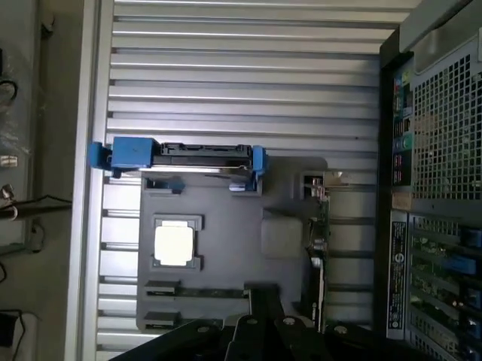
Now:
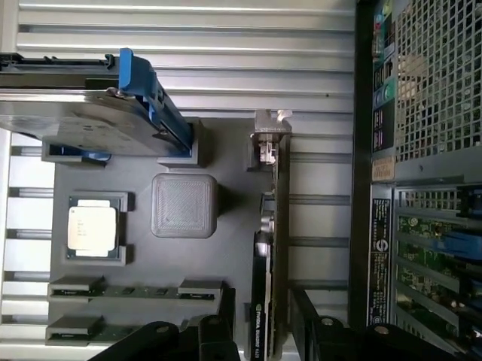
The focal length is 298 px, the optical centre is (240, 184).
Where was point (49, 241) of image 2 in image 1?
[136, 252]
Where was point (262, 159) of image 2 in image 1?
[313, 195]
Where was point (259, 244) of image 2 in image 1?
[313, 259]
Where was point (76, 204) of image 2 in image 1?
[161, 225]
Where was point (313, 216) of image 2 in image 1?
[345, 234]
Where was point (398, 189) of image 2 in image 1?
[412, 215]
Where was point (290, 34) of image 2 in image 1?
[327, 88]
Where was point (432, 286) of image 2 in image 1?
[438, 290]
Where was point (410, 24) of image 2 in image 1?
[425, 95]
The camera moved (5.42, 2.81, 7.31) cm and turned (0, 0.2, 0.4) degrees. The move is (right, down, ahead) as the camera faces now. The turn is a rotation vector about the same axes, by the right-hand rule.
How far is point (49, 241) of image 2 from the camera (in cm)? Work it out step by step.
Match in image 1: (136, 252)
Lens distortion: small
Corrected for the turn = (136, 252) rotated by (0, -0.2, -0.4) degrees = (135, 253)
Disparity in x = 135 - 49 = 86 px
Pixels from centre = 135 - 240 = -105 px
Depth = (focal length · move right - pixels from centre · move ahead) / disparity = (298 · 5.42 - (-105) · 7.31) / 86 = (1615.16 - (-767.55)) / 86 = 2382.71 / 86 = 27.7 cm
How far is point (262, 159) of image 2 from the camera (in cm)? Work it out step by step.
Match in image 1: (313, 195)
Lens distortion: small
Corrected for the turn = (313, 195) rotated by (0, -0.2, -0.4) degrees = (312, 194)
Disparity in x = 312 - 262 = 50 px
Pixels from centre = 312 - 240 = 72 px
Depth = (focal length · move right - pixels from centre · move ahead) / disparity = (298 · 5.42 - 72 · 7.31) / 50 = (1615.16 - 526.32) / 50 = 1088.84 / 50 = 21.8 cm
